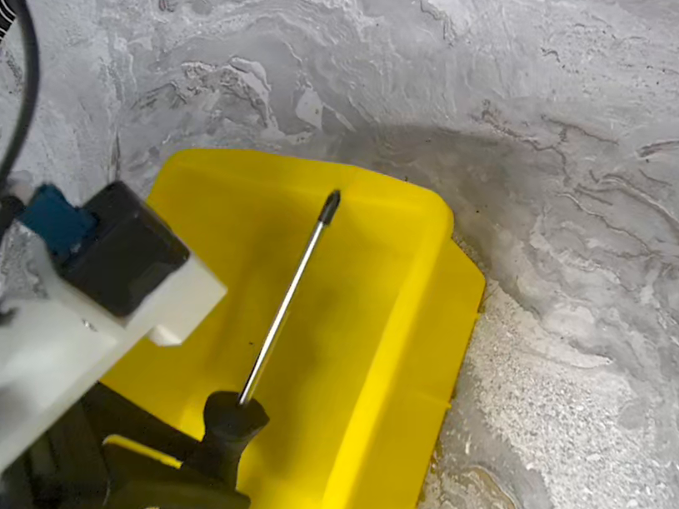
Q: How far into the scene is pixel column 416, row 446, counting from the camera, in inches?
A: 9.6 in
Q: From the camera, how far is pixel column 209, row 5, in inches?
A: 20.2 in
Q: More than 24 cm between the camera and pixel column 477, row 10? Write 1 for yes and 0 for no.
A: 1
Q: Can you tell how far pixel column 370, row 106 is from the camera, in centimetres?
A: 36.9 cm
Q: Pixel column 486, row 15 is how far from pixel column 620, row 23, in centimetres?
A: 8.6 cm
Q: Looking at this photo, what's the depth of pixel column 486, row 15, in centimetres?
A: 33.9 cm
